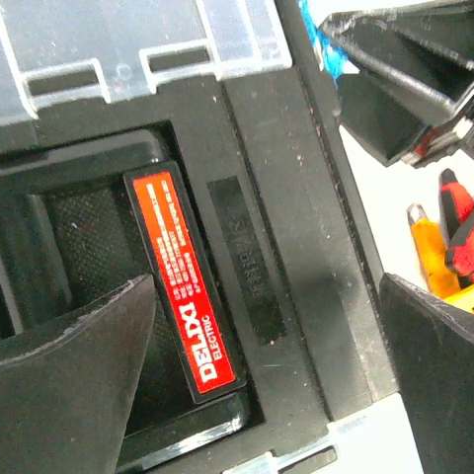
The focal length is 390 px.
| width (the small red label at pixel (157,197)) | 1.4 centimeters |
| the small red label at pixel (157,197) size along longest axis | 8.5 centimeters |
